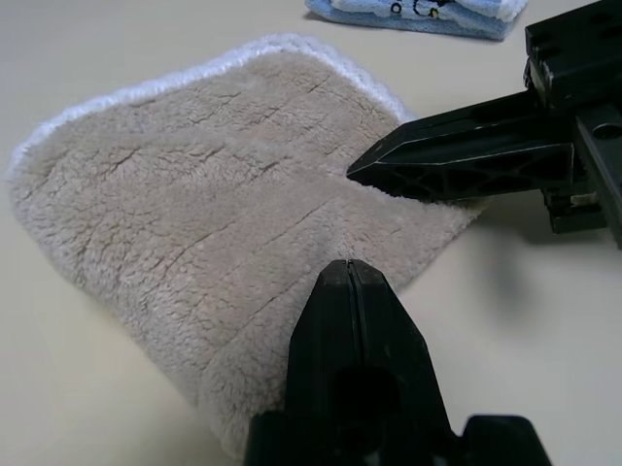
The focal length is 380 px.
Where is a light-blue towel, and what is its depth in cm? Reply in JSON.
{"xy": [473, 18], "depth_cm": 26.2}
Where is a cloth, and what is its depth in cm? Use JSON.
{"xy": [190, 196], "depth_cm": 18.0}
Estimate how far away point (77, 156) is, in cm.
17.7
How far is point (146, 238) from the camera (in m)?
0.171
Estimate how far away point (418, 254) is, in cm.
18.7
